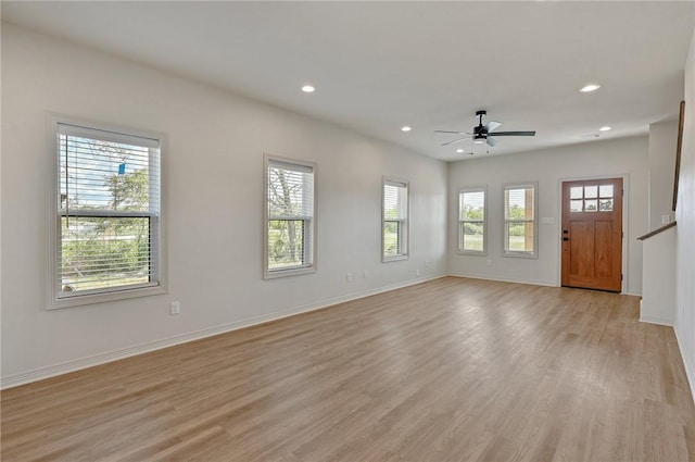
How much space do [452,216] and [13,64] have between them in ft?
26.3

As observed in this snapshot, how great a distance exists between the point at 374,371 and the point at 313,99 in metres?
3.30

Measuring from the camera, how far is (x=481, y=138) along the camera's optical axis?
194 inches

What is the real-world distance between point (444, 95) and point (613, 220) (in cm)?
466

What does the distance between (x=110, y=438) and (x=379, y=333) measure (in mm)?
2708

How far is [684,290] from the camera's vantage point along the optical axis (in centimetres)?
329

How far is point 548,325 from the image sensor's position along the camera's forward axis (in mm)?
4426

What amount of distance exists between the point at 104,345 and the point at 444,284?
605 cm

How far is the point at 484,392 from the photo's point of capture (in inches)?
104

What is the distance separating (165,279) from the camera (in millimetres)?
3633

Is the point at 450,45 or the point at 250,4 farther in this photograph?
the point at 450,45

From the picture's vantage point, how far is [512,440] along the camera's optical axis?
206cm

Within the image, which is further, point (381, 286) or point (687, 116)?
point (381, 286)

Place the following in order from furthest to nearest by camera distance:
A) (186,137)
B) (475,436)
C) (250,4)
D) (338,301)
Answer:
(338,301), (186,137), (250,4), (475,436)

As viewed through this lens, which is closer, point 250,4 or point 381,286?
point 250,4

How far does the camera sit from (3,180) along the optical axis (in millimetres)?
2719

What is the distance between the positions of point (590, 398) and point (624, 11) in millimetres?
2894

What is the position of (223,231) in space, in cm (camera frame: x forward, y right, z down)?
(412, -149, 0)

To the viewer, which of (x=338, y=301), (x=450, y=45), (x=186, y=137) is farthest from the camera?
(x=338, y=301)

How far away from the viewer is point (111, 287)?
10.9 ft

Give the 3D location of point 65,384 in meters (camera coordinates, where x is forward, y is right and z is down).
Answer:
(2.80, -2.30, 1.25)

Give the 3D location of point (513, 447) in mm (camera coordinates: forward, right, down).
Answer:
(2002, 965, 1259)

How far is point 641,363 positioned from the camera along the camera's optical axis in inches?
127
